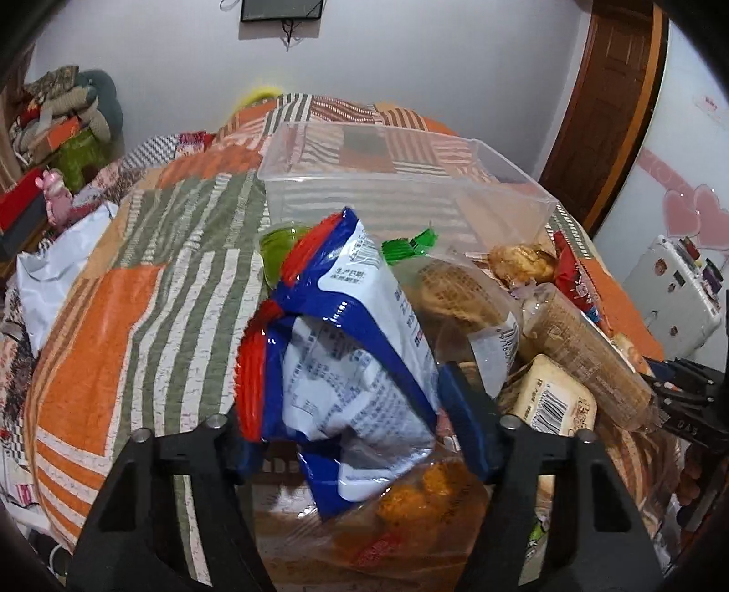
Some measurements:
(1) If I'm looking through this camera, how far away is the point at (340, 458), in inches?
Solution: 3.2 inches
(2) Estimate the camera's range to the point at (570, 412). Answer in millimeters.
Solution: 105 millimeters
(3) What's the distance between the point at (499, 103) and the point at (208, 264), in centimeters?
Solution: 207.9 centimeters
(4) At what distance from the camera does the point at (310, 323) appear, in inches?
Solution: 2.9 inches
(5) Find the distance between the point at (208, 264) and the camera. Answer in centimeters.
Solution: 20.6 centimeters
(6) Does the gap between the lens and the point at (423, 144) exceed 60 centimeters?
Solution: No
